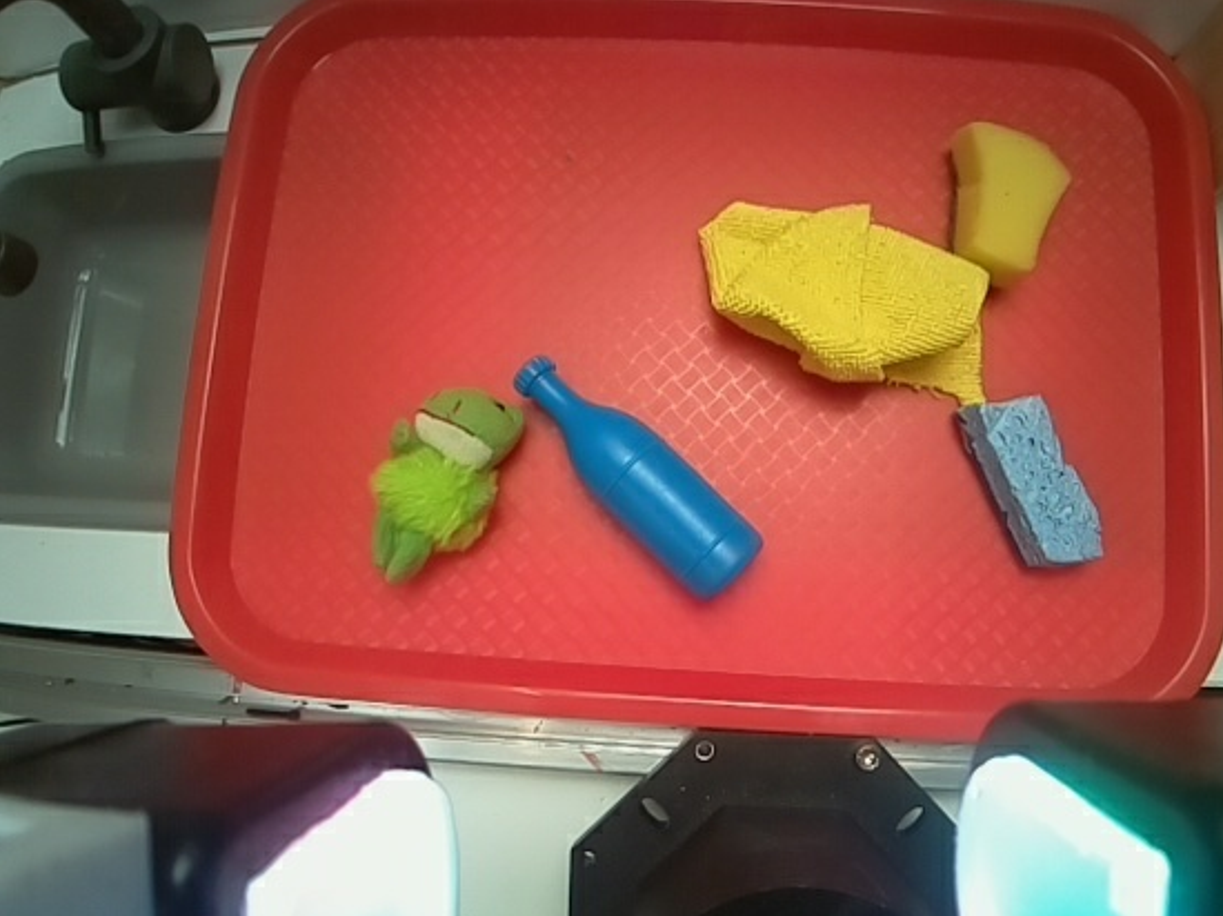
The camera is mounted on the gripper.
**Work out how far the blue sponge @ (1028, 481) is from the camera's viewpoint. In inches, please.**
10.6 inches

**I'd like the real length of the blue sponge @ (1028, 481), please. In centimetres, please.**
6.7 centimetres

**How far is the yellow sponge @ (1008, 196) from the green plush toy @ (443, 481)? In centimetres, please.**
24.5 centimetres

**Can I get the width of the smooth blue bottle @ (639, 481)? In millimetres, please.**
33 millimetres

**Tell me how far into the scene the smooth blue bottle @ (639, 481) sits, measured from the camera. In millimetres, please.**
270 millimetres

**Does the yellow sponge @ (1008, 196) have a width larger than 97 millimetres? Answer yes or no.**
no

